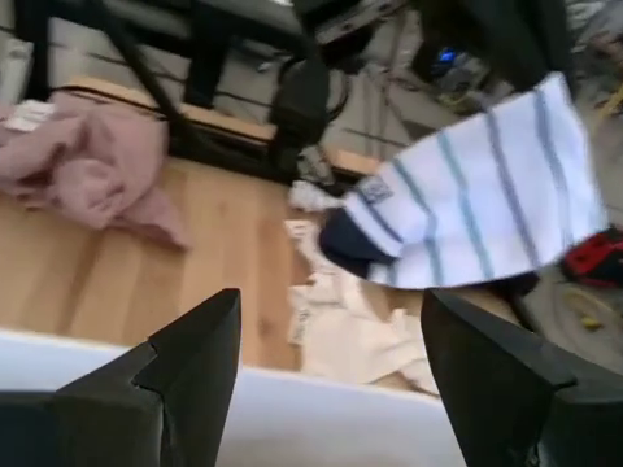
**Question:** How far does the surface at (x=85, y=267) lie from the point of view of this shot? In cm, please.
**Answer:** about 41.7 centimeters

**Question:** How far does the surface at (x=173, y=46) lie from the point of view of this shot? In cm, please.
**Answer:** about 89.2 centimeters

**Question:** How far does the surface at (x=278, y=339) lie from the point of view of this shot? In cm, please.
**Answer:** about 44.6 centimeters

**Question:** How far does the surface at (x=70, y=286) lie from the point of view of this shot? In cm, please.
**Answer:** about 39.5 centimeters

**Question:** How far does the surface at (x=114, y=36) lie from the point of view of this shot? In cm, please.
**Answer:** about 50.0 centimeters

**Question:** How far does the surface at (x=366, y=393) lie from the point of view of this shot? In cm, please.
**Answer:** about 17.2 centimeters

